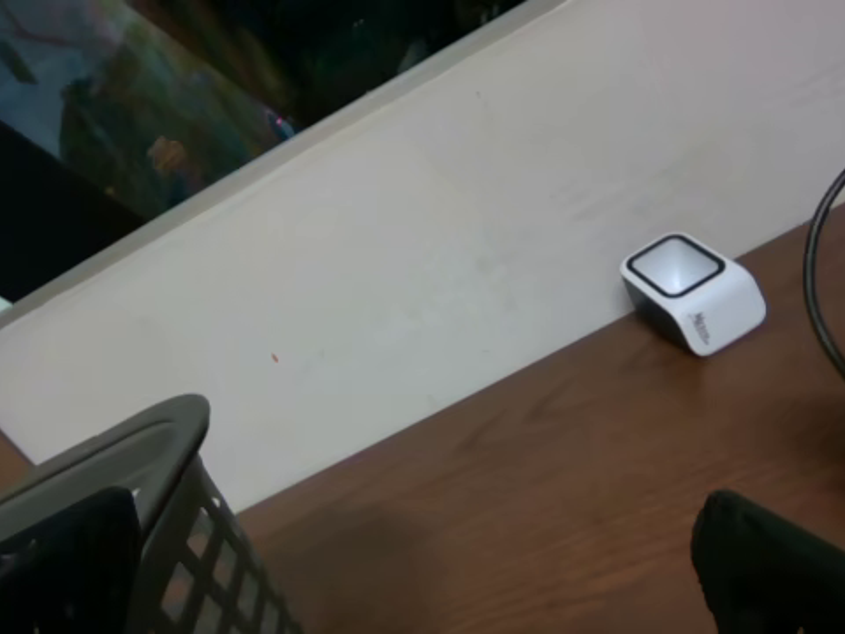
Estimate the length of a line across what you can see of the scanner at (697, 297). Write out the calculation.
Real size ~ 13.4 cm
Opposite edges: (660, 238), (726, 344)
Size in the image = sqrt((726 - 660)**2 + (344 - 238)**2) = 125 px
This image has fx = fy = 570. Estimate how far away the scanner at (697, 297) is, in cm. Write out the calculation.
Depth = focal length * real size / size in the image = 570 * 13.4 / 125 = 61.1 cm
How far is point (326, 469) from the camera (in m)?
0.758
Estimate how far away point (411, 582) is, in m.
0.511
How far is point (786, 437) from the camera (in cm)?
44.3
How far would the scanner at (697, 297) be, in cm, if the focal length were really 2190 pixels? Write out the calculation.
Depth = focal length * real size / size in the image = 2190 * 13.4 / 125 = 234.8 cm
